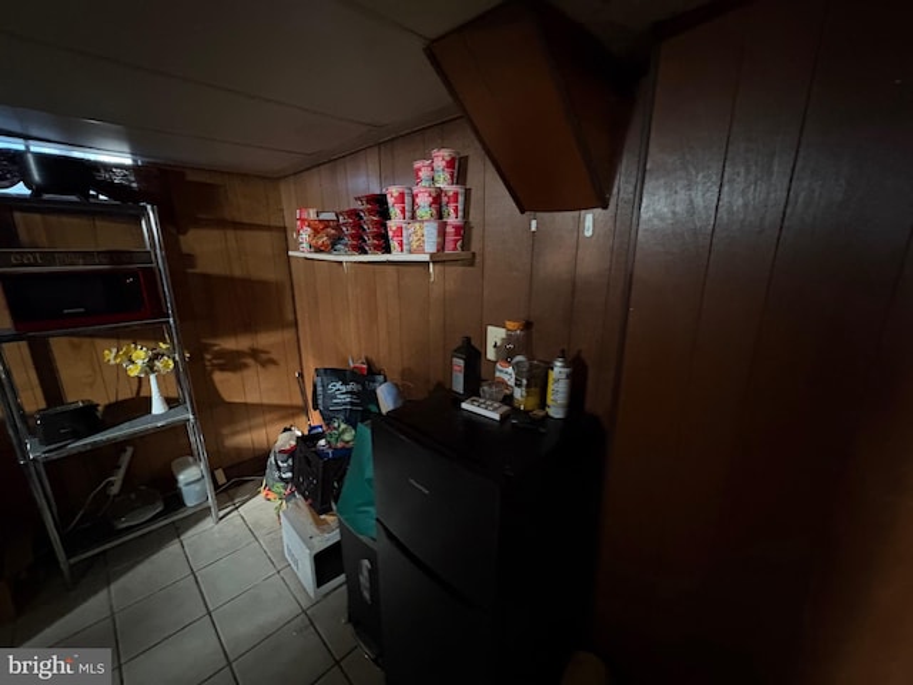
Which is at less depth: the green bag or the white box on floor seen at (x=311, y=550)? the green bag
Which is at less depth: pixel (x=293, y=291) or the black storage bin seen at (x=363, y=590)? the black storage bin seen at (x=363, y=590)
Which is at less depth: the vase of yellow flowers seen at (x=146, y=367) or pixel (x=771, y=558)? pixel (x=771, y=558)
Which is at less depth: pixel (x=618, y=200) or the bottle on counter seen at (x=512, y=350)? pixel (x=618, y=200)
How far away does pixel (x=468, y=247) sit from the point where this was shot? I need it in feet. 4.2 feet
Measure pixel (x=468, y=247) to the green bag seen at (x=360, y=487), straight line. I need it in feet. 2.6 feet
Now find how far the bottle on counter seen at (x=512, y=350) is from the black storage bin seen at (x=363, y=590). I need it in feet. 2.9 feet
